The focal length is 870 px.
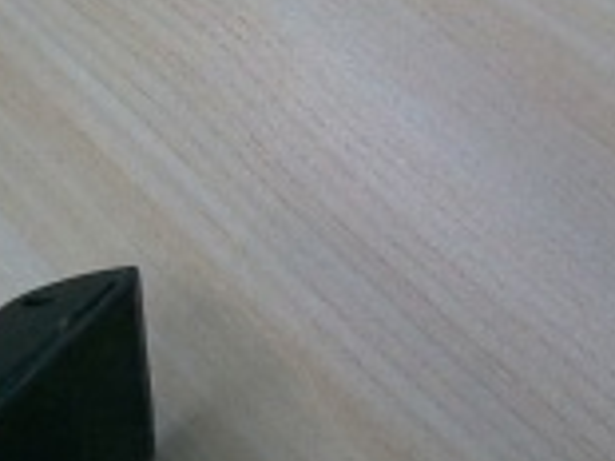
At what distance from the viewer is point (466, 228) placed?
110 millimetres

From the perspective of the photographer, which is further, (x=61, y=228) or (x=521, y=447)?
(x=61, y=228)

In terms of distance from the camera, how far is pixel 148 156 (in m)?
0.122

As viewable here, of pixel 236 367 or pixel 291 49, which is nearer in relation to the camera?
pixel 236 367

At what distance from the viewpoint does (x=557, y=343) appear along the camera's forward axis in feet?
0.330

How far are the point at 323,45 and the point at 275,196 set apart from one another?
26 mm

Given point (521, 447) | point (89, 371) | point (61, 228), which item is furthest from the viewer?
point (61, 228)

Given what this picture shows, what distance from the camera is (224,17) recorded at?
132 millimetres

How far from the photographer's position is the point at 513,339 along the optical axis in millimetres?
102

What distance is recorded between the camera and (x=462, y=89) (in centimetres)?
12.0

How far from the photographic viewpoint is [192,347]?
10.8 cm

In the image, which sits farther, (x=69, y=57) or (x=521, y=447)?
(x=69, y=57)

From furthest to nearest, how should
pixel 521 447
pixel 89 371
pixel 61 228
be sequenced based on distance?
pixel 61 228 > pixel 521 447 > pixel 89 371

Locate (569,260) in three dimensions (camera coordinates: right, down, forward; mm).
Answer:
(33, 4, 105)

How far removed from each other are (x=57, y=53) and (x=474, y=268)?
0.069 metres

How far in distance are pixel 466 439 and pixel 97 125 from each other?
6.7 centimetres

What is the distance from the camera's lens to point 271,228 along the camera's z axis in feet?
0.375

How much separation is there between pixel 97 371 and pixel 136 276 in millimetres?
11

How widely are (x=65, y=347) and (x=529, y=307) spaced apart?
0.056m

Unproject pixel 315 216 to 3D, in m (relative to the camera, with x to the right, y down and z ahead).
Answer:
(0.002, -0.002, 0.114)

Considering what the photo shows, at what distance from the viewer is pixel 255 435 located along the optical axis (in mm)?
102

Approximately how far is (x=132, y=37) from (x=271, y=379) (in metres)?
0.058

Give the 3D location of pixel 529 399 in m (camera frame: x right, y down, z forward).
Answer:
(0.026, 0.020, 0.098)
